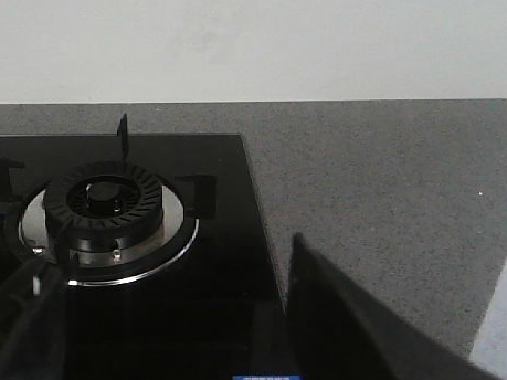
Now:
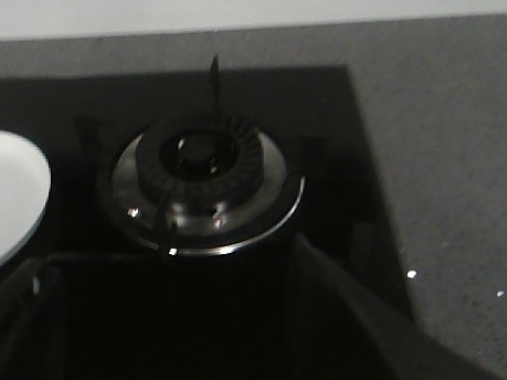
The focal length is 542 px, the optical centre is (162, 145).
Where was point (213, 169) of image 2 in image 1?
[117, 209]
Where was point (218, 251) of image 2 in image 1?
[116, 282]
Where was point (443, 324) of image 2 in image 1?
hidden
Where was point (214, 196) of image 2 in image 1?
[116, 229]
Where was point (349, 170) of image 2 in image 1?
[239, 216]
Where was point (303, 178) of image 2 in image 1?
[197, 220]
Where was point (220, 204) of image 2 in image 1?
[121, 240]
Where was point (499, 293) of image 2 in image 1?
hidden
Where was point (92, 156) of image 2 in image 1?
[2, 202]
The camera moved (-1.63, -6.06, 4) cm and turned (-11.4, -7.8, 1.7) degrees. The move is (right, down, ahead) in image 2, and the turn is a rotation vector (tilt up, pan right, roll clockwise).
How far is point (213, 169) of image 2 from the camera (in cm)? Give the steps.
Match in image 1: (117, 209)
Lens distortion: small
Without the rotation = (117, 209) rotated by (11.4, 7.8, -1.7) degrees = (191, 101)
Shift in y = 101 - 169 = -68 px
Pixels from centre = 101 - 145 = -44 px
Depth = (focal length * move down - pixels from centre * move ahead) / shift = (542 * (-6.06) - (-44) * 4) / (-68) = (-3284.52 - (-176)) / (-68) = -3108.52 / (-68) = 45.7 cm
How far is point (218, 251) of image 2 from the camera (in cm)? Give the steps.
Match in image 1: (116, 282)
Lens distortion: small
Without the rotation = (116, 282) rotated by (11.4, 7.8, -1.7) degrees = (193, 171)
Shift in y = 171 - 251 = -80 px
Pixels from centre = 171 - 145 = 26 px
Depth = (focal length * move down - pixels from centre * move ahead) / shift = (542 * (-6.06) - 26 * 4) / (-80) = (-3284.52 - 104) / (-80) = -3388.52 / (-80) = 42.4 cm
